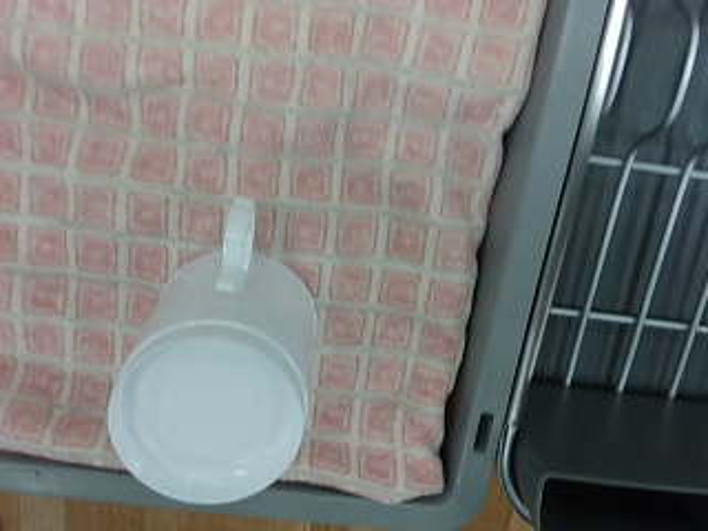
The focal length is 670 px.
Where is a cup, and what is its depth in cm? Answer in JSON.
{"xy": [206, 410], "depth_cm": 23.4}
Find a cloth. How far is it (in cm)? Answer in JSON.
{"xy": [357, 116], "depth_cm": 28.5}
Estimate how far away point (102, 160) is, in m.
0.286
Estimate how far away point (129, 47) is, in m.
0.274
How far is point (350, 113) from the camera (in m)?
0.284
